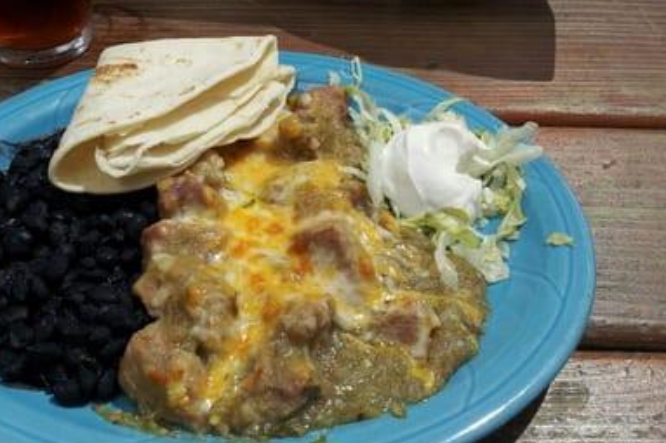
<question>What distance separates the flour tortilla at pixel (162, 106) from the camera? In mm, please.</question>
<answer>Looks like 592mm.</answer>
